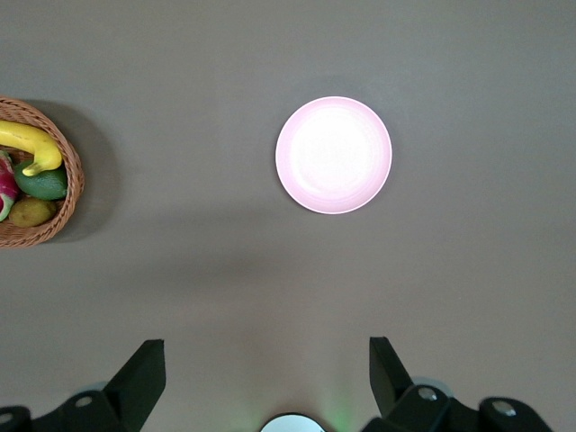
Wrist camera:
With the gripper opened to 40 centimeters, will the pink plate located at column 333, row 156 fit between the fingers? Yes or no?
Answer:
Yes.
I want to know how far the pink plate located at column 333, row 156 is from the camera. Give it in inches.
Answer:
I'd say 23.9 inches.
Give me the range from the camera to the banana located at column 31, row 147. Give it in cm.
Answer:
Close to 53.0 centimeters.
